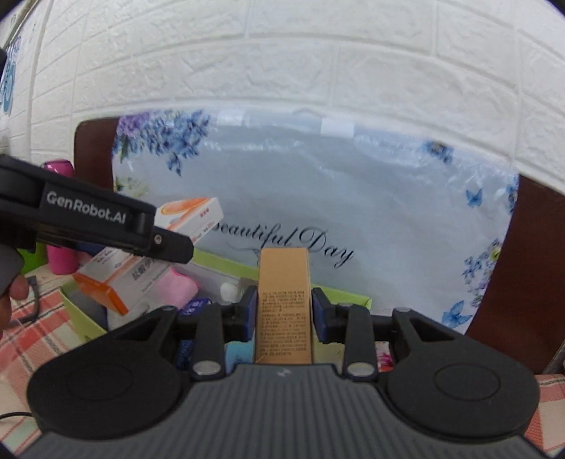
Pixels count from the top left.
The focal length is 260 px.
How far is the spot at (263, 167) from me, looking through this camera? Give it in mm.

Roughly 247 millimeters.

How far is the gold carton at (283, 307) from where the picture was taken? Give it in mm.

Roughly 125 millimeters.

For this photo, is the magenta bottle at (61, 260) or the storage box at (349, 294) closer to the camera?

The storage box.

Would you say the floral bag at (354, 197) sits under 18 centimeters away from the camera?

Nope.

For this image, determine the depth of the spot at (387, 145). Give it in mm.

Roughly 207 millimeters.

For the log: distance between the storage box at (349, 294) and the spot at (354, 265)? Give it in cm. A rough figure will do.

Roughly 3 centimeters.

